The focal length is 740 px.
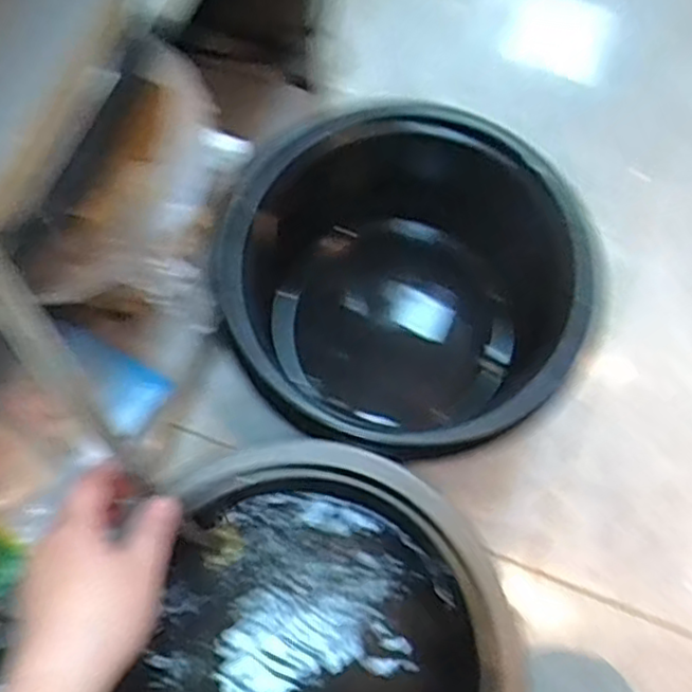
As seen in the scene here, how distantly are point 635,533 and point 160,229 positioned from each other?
543 millimetres

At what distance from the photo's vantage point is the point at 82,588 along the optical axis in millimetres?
365

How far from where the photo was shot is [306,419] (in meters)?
0.60

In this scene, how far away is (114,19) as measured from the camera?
36.6 cm

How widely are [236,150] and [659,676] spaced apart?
0.60 metres

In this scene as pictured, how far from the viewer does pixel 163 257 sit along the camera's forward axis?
564 millimetres

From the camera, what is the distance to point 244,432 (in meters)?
0.78

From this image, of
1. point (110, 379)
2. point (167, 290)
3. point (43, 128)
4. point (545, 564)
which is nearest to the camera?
point (43, 128)

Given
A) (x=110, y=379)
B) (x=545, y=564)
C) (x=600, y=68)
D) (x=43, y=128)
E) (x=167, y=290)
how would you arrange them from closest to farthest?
(x=43, y=128) → (x=167, y=290) → (x=110, y=379) → (x=545, y=564) → (x=600, y=68)

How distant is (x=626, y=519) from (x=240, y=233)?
0.47 meters

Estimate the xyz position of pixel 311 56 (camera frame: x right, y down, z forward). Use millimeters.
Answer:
(-34, -289, 738)

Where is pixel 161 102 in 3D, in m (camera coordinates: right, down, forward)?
(-0.131, -0.173, 0.524)

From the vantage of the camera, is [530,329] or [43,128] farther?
[530,329]

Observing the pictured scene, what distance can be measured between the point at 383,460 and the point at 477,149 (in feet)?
1.10

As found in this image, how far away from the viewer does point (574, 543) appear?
2.390 feet

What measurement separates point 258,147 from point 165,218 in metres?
0.16

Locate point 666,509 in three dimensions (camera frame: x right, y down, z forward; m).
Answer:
(0.327, 0.167, 0.755)

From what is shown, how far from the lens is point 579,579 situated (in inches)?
28.13

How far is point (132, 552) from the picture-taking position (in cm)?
39.2

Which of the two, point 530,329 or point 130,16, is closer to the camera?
point 130,16

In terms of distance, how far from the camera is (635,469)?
761 millimetres

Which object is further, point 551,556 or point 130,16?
point 551,556

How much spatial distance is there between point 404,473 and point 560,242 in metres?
0.25
